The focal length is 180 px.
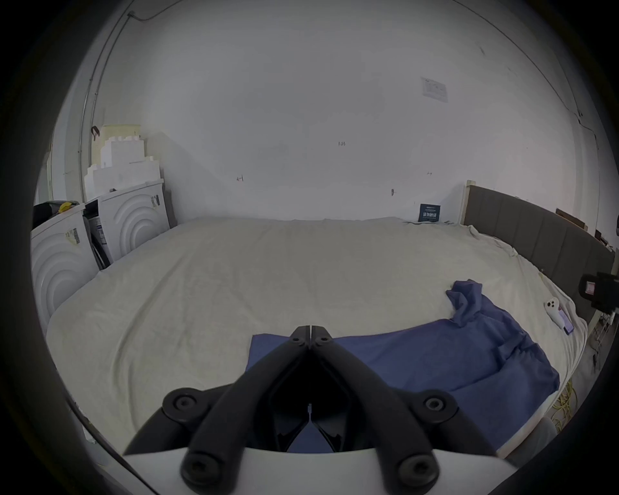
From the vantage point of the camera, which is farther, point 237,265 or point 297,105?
point 297,105

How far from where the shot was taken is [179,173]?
40.68 inches

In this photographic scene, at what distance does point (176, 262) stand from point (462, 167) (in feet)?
5.725

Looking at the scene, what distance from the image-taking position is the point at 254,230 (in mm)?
869

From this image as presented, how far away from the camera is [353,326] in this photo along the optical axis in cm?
34.1

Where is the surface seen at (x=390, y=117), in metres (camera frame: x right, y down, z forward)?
(0.490, -0.797, 0.862)

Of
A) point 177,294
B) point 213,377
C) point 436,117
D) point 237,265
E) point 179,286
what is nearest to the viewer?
point 213,377

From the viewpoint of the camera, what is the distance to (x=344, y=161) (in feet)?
3.270

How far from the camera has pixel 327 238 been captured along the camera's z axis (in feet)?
2.516

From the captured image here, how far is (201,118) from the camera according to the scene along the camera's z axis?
0.880 metres

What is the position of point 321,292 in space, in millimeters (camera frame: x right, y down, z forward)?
(27, 109, 440)

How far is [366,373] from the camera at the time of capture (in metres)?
0.062

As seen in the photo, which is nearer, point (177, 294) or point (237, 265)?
point (177, 294)

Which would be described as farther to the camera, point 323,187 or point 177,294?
point 323,187

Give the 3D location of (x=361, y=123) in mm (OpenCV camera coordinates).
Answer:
(303, -737, 895)

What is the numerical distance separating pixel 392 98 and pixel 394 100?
0.061 ft

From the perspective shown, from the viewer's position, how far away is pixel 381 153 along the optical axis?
961 mm

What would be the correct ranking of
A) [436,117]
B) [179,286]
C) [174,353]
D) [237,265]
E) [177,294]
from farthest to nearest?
[436,117] → [237,265] → [179,286] → [177,294] → [174,353]

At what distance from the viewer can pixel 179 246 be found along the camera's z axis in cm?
67.7

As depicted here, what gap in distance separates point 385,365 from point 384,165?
3.516 ft

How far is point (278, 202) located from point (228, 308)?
847mm

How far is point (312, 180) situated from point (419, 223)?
2.309ft

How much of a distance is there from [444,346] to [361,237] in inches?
22.60
